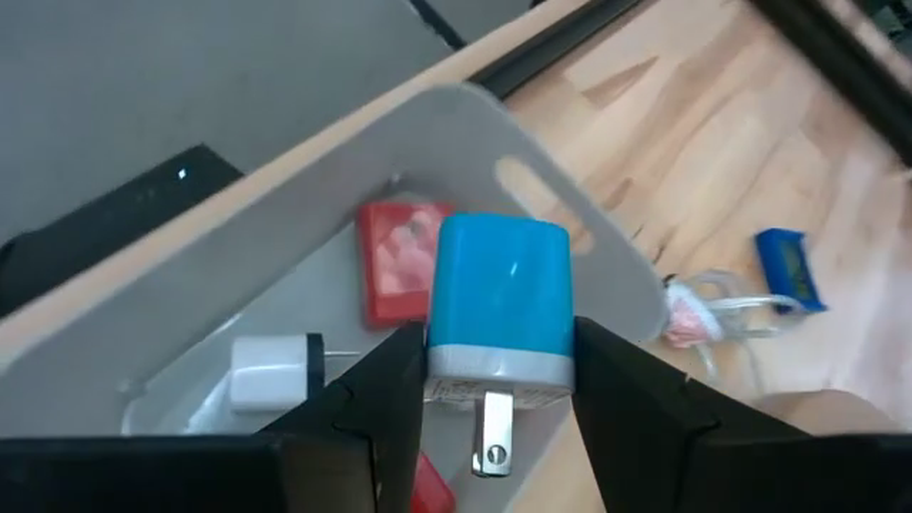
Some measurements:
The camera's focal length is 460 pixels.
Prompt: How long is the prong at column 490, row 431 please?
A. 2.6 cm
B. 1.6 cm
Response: B

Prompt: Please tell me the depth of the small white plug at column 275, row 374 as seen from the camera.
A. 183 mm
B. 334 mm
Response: A

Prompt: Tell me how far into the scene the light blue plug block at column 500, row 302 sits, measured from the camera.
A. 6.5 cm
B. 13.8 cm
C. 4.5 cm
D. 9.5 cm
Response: D

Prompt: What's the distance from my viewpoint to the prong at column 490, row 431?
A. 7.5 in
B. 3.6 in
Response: B

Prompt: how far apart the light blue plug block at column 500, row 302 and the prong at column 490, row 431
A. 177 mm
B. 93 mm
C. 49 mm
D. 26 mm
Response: D

